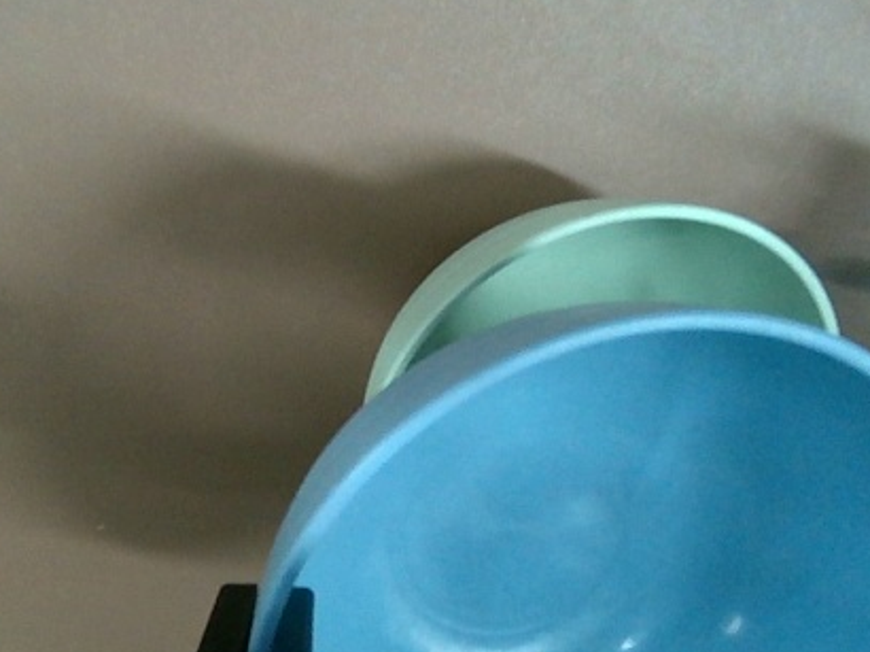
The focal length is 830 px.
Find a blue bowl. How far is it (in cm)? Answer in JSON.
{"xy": [648, 559], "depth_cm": 18.7}
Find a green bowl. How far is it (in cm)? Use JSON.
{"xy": [593, 260], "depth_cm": 21.7}
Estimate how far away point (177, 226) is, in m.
0.230
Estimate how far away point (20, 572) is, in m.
0.273
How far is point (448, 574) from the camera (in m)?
0.187
